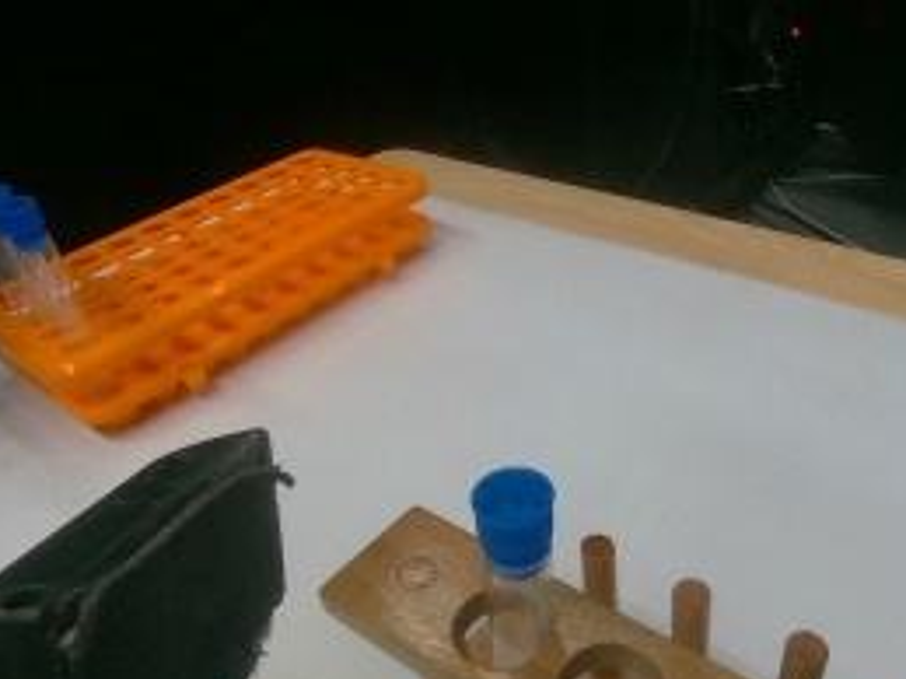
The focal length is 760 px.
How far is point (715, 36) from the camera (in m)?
1.449
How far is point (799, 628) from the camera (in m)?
0.261
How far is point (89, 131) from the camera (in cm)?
105.7
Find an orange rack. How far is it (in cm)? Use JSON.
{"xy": [215, 271], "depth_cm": 40.5}
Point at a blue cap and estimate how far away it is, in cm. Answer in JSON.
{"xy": [515, 495], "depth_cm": 15.1}
